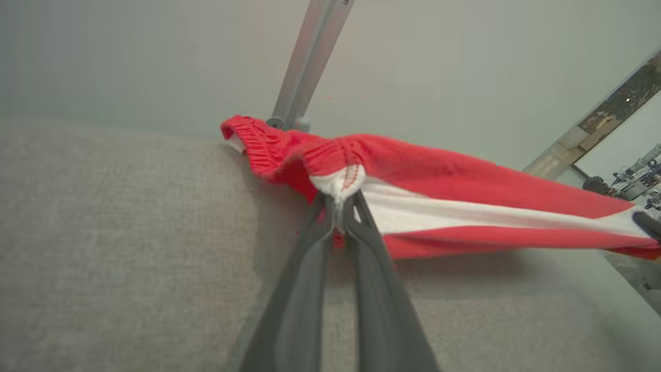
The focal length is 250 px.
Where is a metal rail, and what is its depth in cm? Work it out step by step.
Location: (310, 57)
Edges: (291, 55), (324, 67)
Apparent span = sqrt((324 - 291)^2 + (67 - 55)^2) = 35 px
Real span ≈ 5.7 cm
Distance from the camera = focal length * real span / apparent span = 250 * 5.7 / 35 = 40.7 cm
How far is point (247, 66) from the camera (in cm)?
37.0
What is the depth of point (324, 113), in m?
0.481
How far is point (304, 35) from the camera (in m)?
0.363
